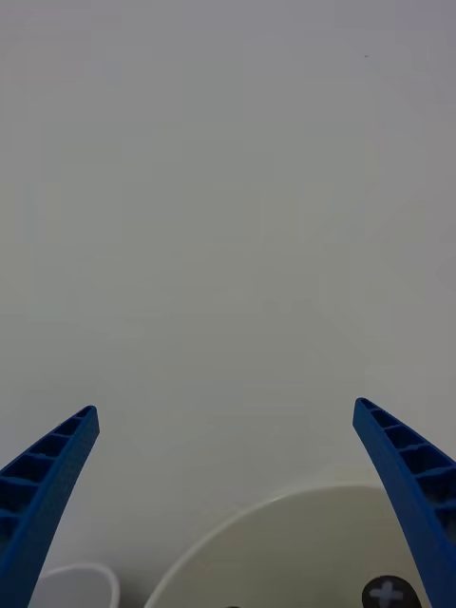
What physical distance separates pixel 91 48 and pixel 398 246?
1.049 ft

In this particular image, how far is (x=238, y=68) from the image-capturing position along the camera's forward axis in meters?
0.309

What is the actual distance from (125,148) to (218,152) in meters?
0.084

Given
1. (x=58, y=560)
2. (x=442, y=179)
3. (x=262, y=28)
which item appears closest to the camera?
(x=442, y=179)

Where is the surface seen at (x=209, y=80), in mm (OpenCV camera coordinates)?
(-15, -191, 314)

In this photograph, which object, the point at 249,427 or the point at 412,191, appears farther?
the point at 249,427

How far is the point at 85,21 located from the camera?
33.4cm

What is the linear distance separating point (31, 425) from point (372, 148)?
389 millimetres

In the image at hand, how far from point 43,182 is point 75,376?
181mm

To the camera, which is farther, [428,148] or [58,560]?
[58,560]

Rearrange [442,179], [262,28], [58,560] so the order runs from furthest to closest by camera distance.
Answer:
[58,560] > [262,28] > [442,179]

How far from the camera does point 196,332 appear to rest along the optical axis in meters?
0.322

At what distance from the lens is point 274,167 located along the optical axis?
1.003 ft

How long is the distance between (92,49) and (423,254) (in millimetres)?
337

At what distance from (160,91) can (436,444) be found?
37.4 cm

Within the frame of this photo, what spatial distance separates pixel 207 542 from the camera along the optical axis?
0.288 meters

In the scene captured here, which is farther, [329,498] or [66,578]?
[66,578]

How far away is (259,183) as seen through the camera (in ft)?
1.010

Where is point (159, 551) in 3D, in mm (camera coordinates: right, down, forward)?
(-62, 228, 341)

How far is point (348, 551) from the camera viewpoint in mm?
283

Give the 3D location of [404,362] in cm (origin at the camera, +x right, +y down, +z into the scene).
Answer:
(14.1, 4.6, 29.4)

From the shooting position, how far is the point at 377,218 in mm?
291

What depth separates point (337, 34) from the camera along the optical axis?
293mm
